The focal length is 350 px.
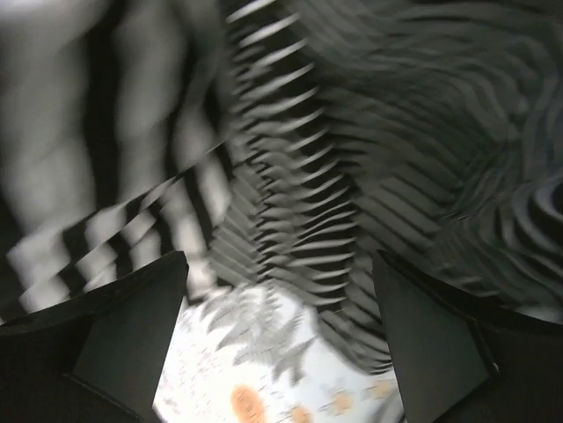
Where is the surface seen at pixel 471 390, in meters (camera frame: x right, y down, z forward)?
(0.040, 0.037, 0.072)

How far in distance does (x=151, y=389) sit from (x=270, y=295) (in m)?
0.179

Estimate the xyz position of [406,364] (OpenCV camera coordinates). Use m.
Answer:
(0.040, 0.048, 0.111)

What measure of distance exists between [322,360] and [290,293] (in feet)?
0.183

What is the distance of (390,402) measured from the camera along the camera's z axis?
237 millimetres

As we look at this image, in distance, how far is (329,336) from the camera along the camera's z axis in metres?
0.260

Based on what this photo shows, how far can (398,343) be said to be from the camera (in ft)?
0.391

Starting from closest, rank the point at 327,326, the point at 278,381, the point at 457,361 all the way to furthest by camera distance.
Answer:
the point at 457,361 → the point at 327,326 → the point at 278,381

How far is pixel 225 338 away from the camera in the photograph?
12.53 inches

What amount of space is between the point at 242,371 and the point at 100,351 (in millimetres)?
253

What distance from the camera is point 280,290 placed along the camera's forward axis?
0.922 feet

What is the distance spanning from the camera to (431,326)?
92 millimetres

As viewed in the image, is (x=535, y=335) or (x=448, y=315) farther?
(x=448, y=315)

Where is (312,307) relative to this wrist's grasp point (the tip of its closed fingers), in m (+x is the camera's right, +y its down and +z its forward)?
(0.025, 0.051, 0.116)

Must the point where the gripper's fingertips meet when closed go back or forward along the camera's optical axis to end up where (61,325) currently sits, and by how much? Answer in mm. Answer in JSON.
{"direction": "back", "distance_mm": 80}

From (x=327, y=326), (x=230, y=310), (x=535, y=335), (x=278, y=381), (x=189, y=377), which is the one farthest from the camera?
(x=189, y=377)

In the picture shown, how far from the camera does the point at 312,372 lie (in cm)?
27.0

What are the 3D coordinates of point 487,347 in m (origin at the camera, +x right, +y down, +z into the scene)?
(0.040, 0.026, 0.067)

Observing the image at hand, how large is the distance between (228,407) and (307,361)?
4.29 inches

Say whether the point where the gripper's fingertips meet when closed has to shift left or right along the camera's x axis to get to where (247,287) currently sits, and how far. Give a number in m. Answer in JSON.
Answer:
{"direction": "left", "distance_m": 0.028}

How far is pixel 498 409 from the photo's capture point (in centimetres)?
6.7

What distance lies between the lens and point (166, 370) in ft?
1.212

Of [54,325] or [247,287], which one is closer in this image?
[54,325]

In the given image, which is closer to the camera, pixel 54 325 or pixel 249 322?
pixel 54 325

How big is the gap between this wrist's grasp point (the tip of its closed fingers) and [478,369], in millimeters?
91

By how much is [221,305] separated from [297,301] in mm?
83

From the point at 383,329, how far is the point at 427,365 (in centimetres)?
14.8
